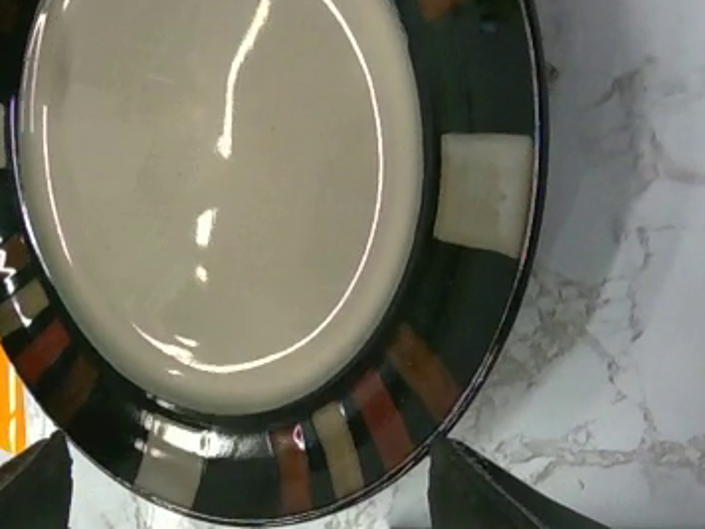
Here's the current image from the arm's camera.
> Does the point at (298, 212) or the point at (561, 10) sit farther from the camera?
My answer is the point at (298, 212).
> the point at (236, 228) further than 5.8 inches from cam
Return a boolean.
true
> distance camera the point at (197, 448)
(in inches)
Looks like 9.6 inches.
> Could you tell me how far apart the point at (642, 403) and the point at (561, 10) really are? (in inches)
~3.6 inches
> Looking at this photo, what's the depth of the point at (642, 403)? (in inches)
It's about 7.5 inches away.
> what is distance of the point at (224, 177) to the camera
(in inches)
It's 9.4 inches away.
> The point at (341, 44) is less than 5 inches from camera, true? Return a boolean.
false
